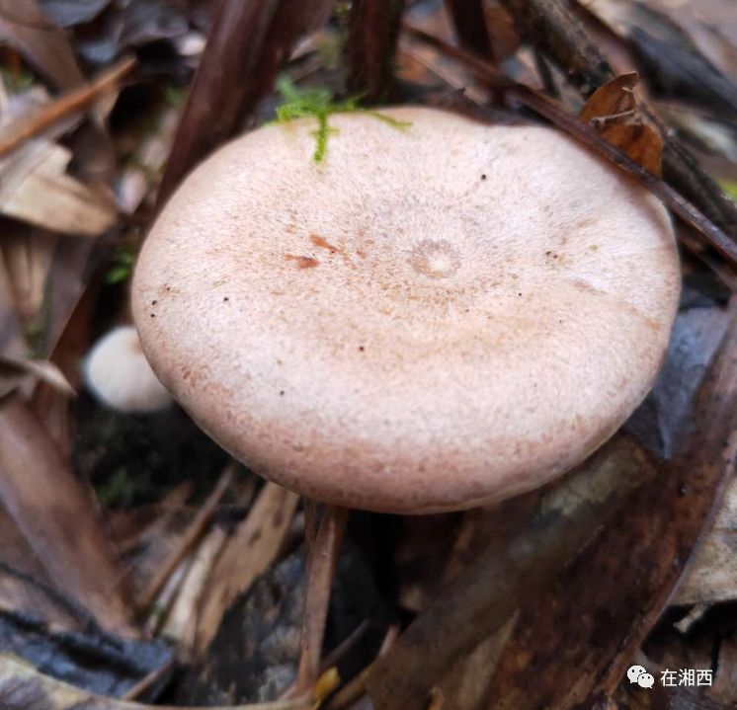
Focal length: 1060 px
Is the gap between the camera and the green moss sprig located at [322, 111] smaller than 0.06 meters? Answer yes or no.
no
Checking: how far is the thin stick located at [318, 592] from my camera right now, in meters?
0.150 meters
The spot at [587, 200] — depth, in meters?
0.147 meters
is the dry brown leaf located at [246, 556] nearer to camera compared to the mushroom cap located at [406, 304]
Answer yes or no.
no
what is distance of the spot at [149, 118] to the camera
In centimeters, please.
20.5 centimeters
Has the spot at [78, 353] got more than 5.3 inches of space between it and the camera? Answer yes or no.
yes
